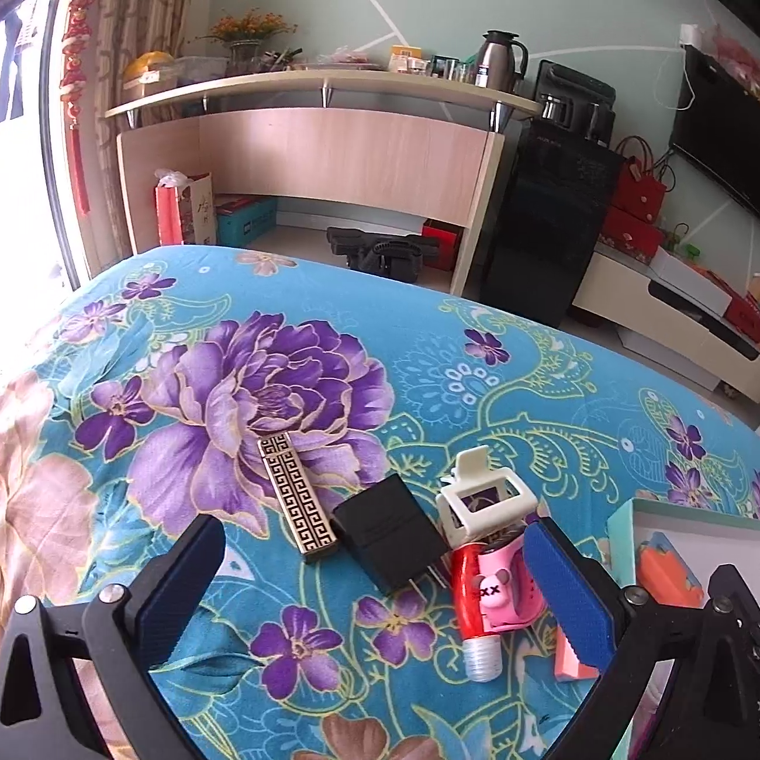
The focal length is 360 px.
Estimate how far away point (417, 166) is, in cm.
106.7
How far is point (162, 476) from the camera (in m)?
0.195
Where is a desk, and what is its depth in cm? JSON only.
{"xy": [377, 373], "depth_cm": 27.6}
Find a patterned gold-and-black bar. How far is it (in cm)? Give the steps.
Pixel: (297, 497)
Endpoints: (278, 501), (312, 486)
Size in the image = √((312 − 278)² + (501 − 486)²) = 37 px
Real size ≈ 2.0 cm
Depth = focal length × real size ÷ size in the image = 360 × 2.0 ÷ 37 = 19.5 cm
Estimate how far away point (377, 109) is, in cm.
106.7
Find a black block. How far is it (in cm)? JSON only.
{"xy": [391, 538], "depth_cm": 16.7}
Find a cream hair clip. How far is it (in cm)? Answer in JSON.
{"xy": [484, 503], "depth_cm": 19.1}
